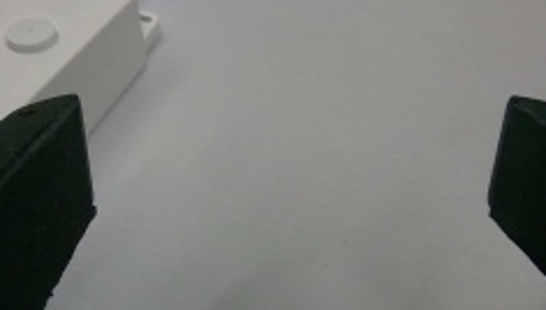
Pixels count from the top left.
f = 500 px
Work out how far the spot at pixel column 135, row 204 is from the spot at pixel column 473, row 174. Report lengths in centimetres. Roughly is fine. Just the number.
Answer: 11
What is the depth value of the spot at pixel column 135, row 204? Report lengths in centimetres. Roughly is fine. Just the number.
Answer: 15
What's the depth to the spot at pixel column 274, row 133? Report lengths in centimetres. Roughly is fine. Just the number.
Answer: 18
